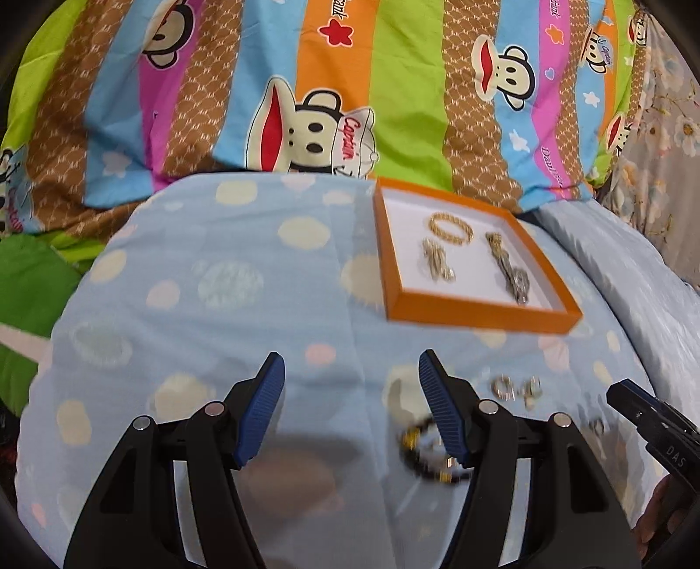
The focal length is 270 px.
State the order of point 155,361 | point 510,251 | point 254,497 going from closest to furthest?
point 254,497, point 155,361, point 510,251

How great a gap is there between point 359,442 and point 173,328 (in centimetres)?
13.8

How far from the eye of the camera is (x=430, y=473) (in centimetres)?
11.7

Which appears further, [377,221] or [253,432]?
[377,221]

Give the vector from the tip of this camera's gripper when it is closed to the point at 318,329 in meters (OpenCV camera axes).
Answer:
(-0.020, -0.004, 0.047)

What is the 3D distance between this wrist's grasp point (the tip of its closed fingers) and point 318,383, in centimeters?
3.5

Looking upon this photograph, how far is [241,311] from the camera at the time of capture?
0.176 meters

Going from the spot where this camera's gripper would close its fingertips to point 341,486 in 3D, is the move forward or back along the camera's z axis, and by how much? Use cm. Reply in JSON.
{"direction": "back", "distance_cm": 2.2}

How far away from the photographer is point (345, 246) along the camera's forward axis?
24.8 centimetres

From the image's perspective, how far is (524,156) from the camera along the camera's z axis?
45.2 cm

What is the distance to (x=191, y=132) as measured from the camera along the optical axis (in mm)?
340

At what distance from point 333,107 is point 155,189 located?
1.116ft

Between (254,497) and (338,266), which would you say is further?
(338,266)

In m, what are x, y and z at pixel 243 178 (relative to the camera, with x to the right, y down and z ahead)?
(-0.138, -0.137, 0.314)

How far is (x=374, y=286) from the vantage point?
0.215 m

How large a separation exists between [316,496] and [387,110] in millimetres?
492

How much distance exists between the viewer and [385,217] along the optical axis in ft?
0.798

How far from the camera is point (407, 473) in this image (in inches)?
4.60

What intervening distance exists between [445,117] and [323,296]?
0.414m

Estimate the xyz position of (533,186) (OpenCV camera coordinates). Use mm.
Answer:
(365, -193, 419)

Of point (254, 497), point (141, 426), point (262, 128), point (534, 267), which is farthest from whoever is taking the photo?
point (262, 128)

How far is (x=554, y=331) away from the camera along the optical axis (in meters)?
0.206

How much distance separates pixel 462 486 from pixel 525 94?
73.2 cm

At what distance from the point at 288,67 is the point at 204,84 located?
17.0 centimetres

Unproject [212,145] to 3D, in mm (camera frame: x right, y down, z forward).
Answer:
(-216, -217, 346)

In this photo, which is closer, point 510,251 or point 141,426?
point 141,426

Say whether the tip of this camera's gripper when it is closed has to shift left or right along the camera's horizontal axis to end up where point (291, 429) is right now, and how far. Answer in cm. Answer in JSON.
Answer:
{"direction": "left", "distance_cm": 3.1}
